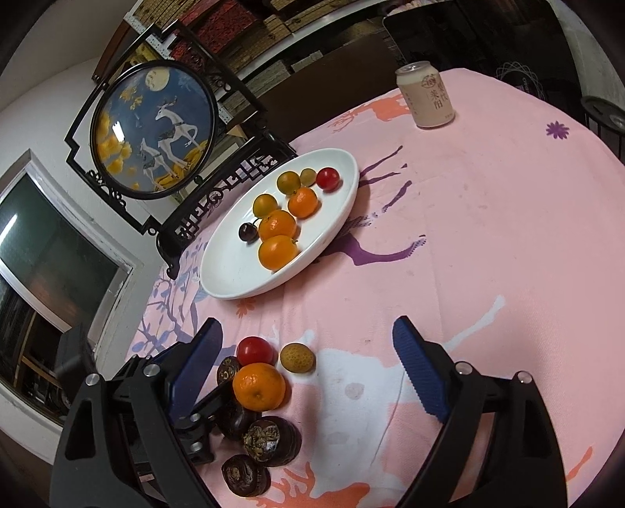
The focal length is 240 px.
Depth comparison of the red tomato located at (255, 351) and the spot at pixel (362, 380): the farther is the red tomato located at (255, 351).
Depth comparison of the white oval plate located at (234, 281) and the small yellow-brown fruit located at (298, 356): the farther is the white oval plate.
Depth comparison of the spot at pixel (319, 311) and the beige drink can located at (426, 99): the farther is the beige drink can located at (426, 99).
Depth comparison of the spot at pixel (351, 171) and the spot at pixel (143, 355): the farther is the spot at pixel (143, 355).
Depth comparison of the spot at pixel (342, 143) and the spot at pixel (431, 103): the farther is the spot at pixel (342, 143).
